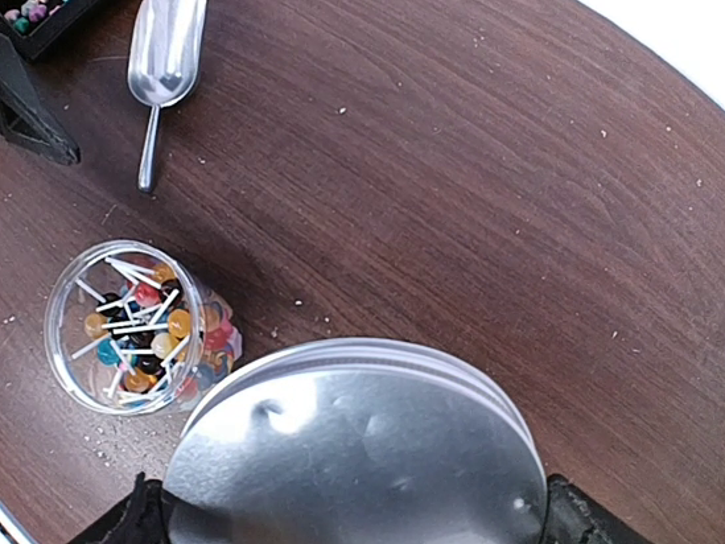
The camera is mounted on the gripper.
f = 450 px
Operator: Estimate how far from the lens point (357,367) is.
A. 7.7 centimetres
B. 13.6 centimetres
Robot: A.
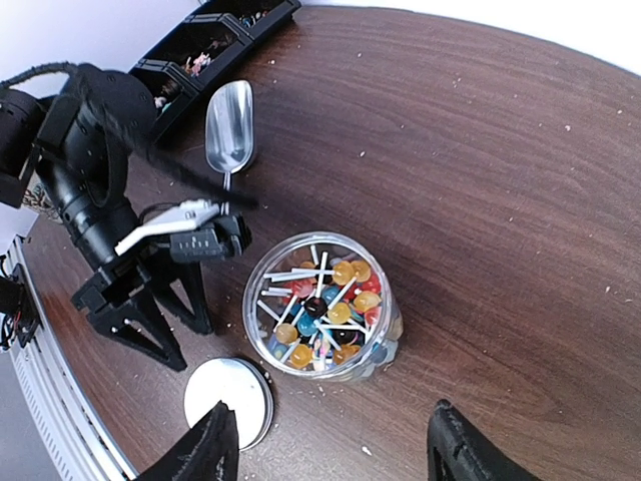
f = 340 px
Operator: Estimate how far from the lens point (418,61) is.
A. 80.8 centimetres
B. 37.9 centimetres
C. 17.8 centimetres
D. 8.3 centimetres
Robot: B.
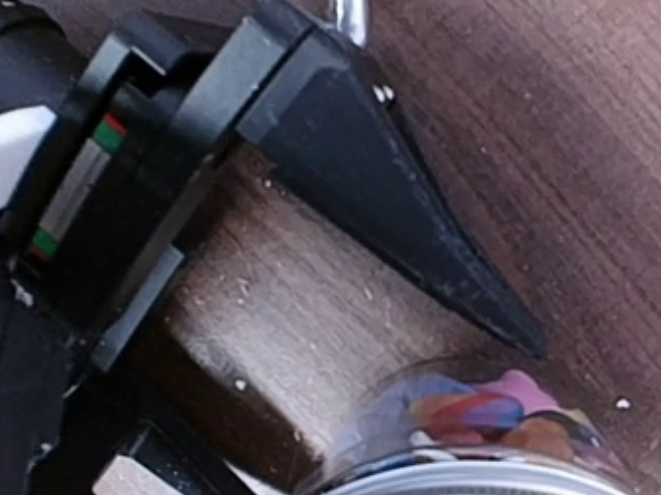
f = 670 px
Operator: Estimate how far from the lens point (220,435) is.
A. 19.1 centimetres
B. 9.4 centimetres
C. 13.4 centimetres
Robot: A.
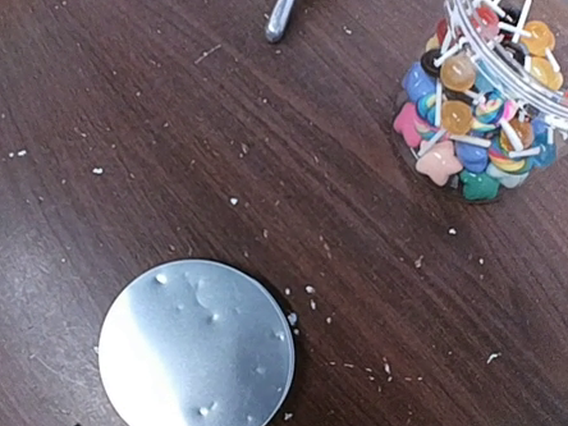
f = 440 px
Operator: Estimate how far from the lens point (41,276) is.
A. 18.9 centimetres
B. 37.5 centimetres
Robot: A.
